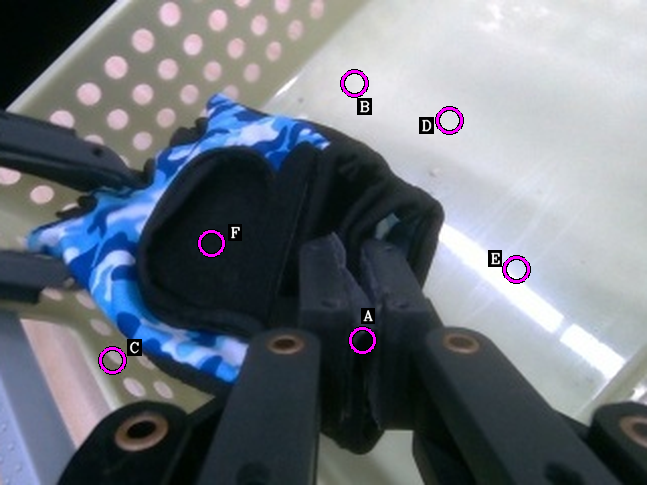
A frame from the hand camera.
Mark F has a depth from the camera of 11 cm.
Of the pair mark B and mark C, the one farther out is mark B.
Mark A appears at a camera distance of 8 cm.
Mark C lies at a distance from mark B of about 17 cm.
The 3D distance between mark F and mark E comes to 11 cm.
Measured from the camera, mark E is 16 cm away.
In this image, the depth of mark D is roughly 20 cm.
